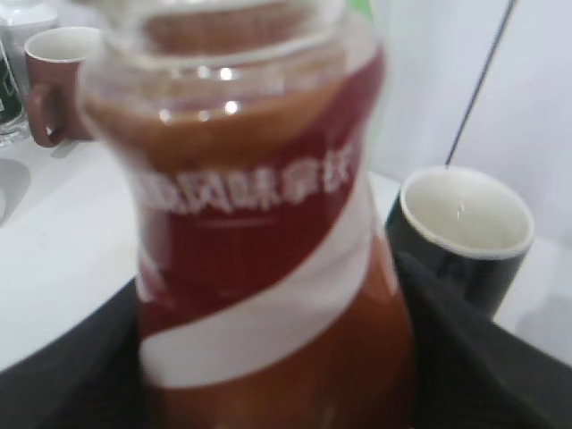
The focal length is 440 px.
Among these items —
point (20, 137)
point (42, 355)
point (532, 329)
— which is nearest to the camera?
point (42, 355)

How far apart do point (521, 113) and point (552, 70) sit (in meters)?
0.035

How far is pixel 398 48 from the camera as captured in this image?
34.2cm

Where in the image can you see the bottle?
(260,251)

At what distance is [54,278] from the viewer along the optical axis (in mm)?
308

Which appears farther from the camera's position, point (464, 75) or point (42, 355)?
point (464, 75)

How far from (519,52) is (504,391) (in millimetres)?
296

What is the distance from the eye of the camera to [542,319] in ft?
0.969

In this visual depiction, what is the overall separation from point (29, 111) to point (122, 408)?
1.189ft

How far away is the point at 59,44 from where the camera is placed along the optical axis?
16.83 inches

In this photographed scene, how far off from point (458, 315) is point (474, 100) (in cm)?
28.5

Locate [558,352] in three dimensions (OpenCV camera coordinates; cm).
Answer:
(17.0, 9.7, 27.9)

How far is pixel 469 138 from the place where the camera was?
349 mm

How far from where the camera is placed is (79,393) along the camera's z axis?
6.6cm

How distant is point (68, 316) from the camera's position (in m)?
0.286

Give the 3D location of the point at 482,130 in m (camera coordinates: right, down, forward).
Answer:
(0.150, -0.053, 0.340)

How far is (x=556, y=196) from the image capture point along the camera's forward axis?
1.091 feet

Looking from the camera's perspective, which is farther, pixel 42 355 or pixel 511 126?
pixel 511 126
